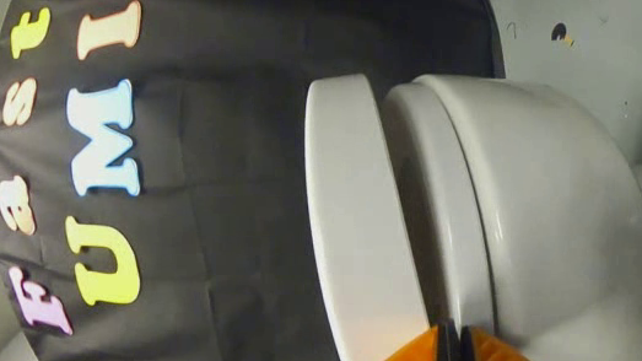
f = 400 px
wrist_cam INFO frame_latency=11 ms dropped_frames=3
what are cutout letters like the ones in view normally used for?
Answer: They're used for spelling out words on a sign or display.
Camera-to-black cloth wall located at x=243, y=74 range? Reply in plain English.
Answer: From the lens, the black cloth wall located at x=243, y=74 is about 1.068m away.
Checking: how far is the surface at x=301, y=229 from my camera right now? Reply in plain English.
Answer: Judging by eye, the surface at x=301, y=229 is 1.073m from the camera.
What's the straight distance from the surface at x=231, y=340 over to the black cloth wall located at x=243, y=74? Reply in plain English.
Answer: The distance of the surface at x=231, y=340 from the black cloth wall located at x=243, y=74 is about 0.861m.
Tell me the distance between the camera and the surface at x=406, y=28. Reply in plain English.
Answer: The z-distance from the camera to the surface at x=406, y=28 is 1.012m.
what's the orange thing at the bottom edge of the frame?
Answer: It looks like the tips of the gripper's own fingers.
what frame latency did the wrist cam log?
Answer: The logged frame latency is 11 ms.
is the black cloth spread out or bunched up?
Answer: Spread out, with light creases
